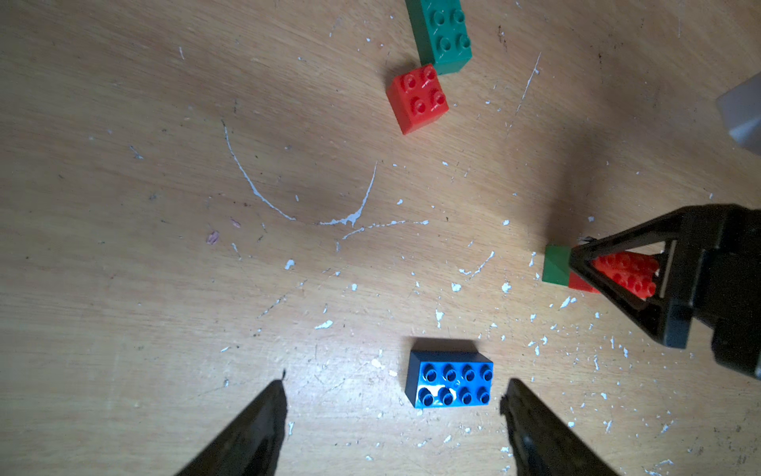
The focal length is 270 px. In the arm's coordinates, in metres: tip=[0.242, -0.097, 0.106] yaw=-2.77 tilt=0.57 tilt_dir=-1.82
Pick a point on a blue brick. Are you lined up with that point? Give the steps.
Blue brick: pixel (448, 377)
Spot straight below the gripper: (337, 314)
Gap right in the image ≈ 0.078 m
Gap up in the image ≈ -0.047 m
Image right, in the arm's axes = (cos(yaw), sin(yaw)) = (cos(-2.77), sin(-2.77)) = (-0.932, -0.363)
Image up, in the arm's axes = (-sin(yaw), cos(yaw)) = (0.363, -0.932)
Move = gap right × image right + gap up × image up = 0.078 × (-0.932, -0.363) + (-0.047) × (0.363, -0.932) = (-0.090, 0.015) m
New position = tip + move = (0.242, -0.097) + (-0.090, 0.015) = (0.152, -0.082) m
Length of the move = √((-0.090)² + 0.015²) = 0.091 m
Lined up (within 0.02 m)? 0.091 ≥ 0.02, so no
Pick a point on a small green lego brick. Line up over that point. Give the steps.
Small green lego brick: pixel (437, 17)
Spot straight below the gripper: (337, 314)
Gap right in the image ≈ 0.069 m
Gap up in the image ≈ 0.199 m
Image right, in the arm's axes = (cos(yaw), sin(yaw)) = (cos(-2.77), sin(-2.77)) = (-0.932, -0.363)
Image up, in the arm's axes = (-sin(yaw), cos(yaw)) = (0.363, -0.932)
Move = gap right × image right + gap up × image up = 0.069 × (-0.932, -0.363) + 0.199 × (0.363, -0.932) = (0.008, -0.211) m
New position = tip + move = (0.242, -0.097) + (0.008, -0.211) = (0.250, -0.308) m
Length of the move = √(0.008² + (-0.211)²) = 0.211 m
Lined up before the move (within 0.02 m)? 0.211 ≥ 0.02, so no
